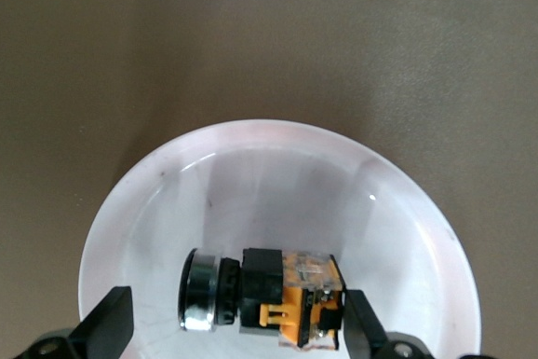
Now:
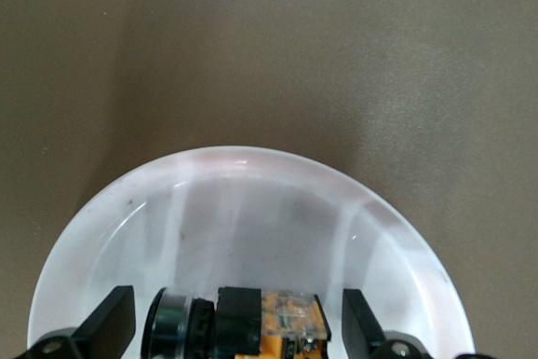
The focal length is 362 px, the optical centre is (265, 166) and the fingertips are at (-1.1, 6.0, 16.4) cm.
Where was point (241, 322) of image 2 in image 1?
[264, 277]
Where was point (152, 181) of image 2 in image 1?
[181, 154]
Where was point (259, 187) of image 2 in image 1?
[279, 157]
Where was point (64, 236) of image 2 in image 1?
[105, 206]
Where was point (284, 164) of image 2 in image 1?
[302, 135]
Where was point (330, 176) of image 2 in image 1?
[346, 146]
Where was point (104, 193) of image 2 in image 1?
[139, 166]
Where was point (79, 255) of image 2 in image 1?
[119, 222]
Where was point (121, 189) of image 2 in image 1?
[153, 162]
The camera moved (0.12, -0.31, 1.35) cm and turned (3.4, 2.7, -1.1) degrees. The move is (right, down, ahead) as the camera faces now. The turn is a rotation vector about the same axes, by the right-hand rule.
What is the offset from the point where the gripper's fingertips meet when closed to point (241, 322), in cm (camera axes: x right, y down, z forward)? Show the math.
Match in image 1: (264, 277)
Lens distortion: small
With the camera's turn undone = (264, 277) rotated by (-3.4, -2.7, 1.1) degrees = (244, 301)
Parallax in y = 301 − 322 = -21 px
Pixels from centre = 301 − 166 = 135 px
Depth = (focal length × move down − pixels from centre × move ahead) ÷ parallax = (362 × (-0.31) − 135 × 1.35) ÷ (-21) = (-112.22 − 182.25) ÷ (-21) = -294.47 ÷ (-21) = 14.0 cm
Right of the camera = (x − centre x) × depth ÷ focal length = (241 − 265) × 14.0 ÷ 362 = -0.9 cm
Down from the camera = (y − centre y) × depth ÷ focal length = (322 − 166) × 14.0 ÷ 362 = 6.0 cm
Offset = (right, down, depth) − fingertips = (-0.9, 6.0, 14.0) − (-1.1, 6.0, 16.4) = (0.2, 0.0, -2.4) cm
Would closing now pinch that exact spot? yes
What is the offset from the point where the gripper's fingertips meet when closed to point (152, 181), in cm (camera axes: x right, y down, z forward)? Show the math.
Match in image 1: (181, 154)
Lens distortion: small
With the camera's turn undone = (181, 154) rotated by (-3.4, -2.7, 1.1) degrees = (163, 174)
Parallax in x = 163 − 152 = 11 px
Pixels from centre = 163 − 265 = -102 px
Depth = (focal length × move right − pixels from centre × move ahead) ÷ parallax = (362 × 0.12 − (-102) × 1.35) ÷ 11 = (43.44 − (-137.7)) ÷ 11 = 181.14 ÷ 11 = 16.5 cm
Right of the camera = (x − centre x) × depth ÷ focal length = (152 − 265) × 16.5 ÷ 362 = -5.2 cm
Down from the camera = (y − centre y) × depth ÷ focal length = (181 − 166) × 16.5 ÷ 362 = 0.7 cm
Offset = (right, down, depth) − fingertips = (-5.2, 0.7, 16.5) − (-1.1, 6.0, 16.4) = (-4.1, -5.3, 0.1) cm
Would closing now pinch that exact spot? no
